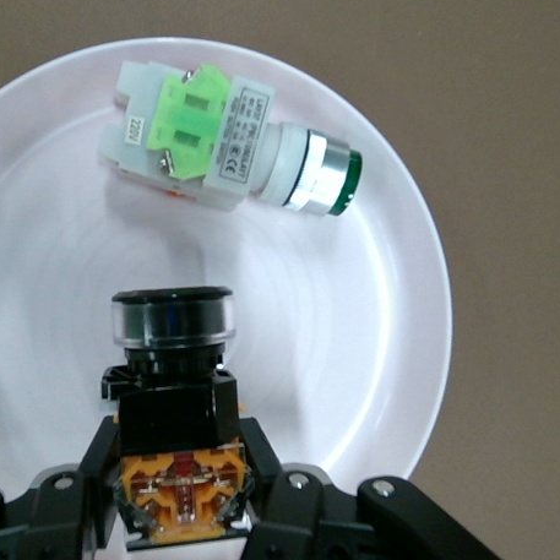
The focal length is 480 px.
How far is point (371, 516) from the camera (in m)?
0.10
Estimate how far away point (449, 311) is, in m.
0.16
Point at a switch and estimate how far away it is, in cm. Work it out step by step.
Position in the image: (175, 389)
Opposite edges: (118, 422), (237, 407)
Apparent span = sqrt((237 - 118)^2 + (422 - 407)^2) = 120 px
Real span: about 3.2 cm
Depth = focal length * real span / apparent span = 480 * 3.2 / 120 = 12.8 cm
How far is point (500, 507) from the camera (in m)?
0.17
